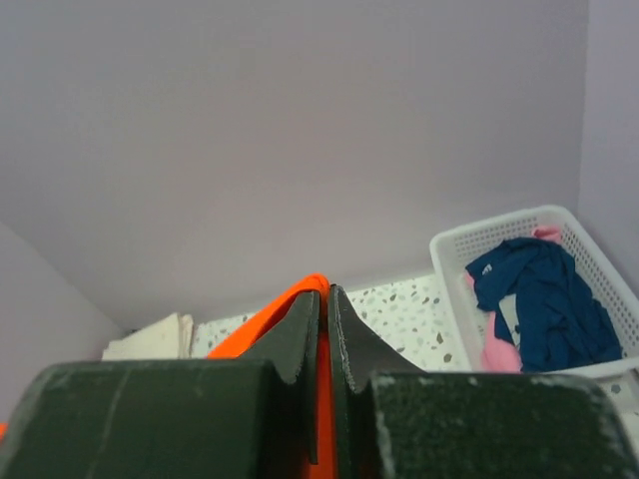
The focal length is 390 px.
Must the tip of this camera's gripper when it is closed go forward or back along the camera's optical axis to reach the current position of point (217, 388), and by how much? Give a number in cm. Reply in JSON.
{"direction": "back", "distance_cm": 11.7}

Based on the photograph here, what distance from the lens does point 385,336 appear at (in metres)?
0.803

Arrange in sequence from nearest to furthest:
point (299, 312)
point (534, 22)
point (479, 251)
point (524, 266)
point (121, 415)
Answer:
point (121, 415) < point (299, 312) < point (534, 22) < point (524, 266) < point (479, 251)

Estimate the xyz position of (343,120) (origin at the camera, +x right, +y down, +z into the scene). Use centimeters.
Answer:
(2.8, -21.5, 67.2)

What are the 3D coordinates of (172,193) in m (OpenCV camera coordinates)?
(-0.313, -0.106, 0.789)

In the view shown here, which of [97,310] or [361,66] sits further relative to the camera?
[97,310]

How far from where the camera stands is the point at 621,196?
0.605m

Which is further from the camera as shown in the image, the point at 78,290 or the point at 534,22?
the point at 78,290

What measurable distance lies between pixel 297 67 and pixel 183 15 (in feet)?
0.590

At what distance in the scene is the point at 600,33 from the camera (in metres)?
0.545

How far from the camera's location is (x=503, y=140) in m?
0.689

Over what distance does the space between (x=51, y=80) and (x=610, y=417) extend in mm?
829

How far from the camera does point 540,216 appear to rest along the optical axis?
75.9 cm

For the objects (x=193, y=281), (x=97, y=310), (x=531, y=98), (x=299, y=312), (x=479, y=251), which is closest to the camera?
(x=299, y=312)

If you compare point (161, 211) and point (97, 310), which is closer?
point (161, 211)

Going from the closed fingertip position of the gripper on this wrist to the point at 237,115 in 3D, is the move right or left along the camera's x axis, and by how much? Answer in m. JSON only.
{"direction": "left", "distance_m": 0.154}

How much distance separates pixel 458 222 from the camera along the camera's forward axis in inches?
31.93

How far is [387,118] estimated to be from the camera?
0.669 metres

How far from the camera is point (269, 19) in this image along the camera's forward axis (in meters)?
0.572

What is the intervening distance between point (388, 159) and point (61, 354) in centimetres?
89.2

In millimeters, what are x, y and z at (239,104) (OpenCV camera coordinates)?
(-149, -239, 660)

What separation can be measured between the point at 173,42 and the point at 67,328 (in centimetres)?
76.0

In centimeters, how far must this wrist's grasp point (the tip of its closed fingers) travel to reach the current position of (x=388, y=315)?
71.2

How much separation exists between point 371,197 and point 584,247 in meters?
0.386

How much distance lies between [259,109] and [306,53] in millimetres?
123

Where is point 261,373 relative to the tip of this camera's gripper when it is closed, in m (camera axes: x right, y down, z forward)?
(-0.004, -0.007, -0.115)

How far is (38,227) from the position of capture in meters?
0.875
